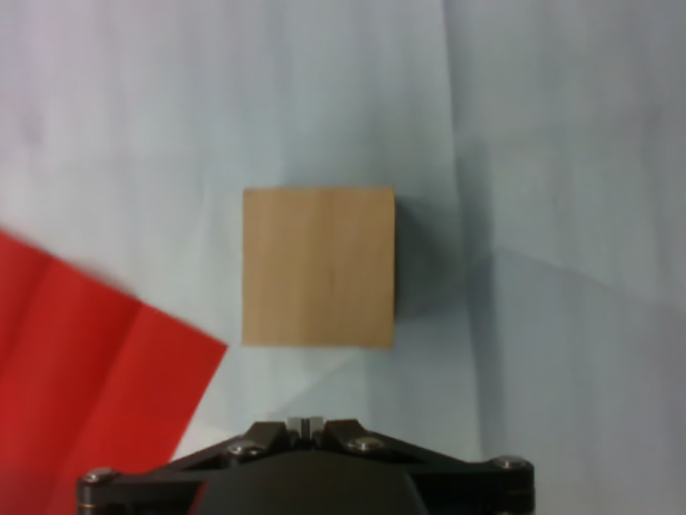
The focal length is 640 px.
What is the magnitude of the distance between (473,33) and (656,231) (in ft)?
0.40

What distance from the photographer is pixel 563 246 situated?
0.30 m

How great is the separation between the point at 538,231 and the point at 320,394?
12.5 centimetres

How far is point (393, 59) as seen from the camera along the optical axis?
295mm

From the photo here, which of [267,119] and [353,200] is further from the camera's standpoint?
[267,119]

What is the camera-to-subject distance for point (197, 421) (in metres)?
0.30

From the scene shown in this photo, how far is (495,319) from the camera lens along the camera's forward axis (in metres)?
0.30

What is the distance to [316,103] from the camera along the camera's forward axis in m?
0.30

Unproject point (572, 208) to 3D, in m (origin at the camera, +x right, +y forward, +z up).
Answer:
(0.104, 0.297, 0.022)

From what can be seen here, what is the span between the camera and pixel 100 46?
0.30 metres

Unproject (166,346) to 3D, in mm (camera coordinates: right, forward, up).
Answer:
(-83, 300, -42)

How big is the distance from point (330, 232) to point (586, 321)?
13.5cm

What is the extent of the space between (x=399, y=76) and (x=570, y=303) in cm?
13.0

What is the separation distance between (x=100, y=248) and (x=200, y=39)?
0.11m

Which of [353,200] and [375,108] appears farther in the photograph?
[375,108]

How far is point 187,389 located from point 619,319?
0.20 metres

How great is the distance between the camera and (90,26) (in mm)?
296

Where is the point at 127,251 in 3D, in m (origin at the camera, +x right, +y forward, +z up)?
(-0.101, 0.300, 0.003)

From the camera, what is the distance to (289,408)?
30.2cm

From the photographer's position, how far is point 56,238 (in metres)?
0.30
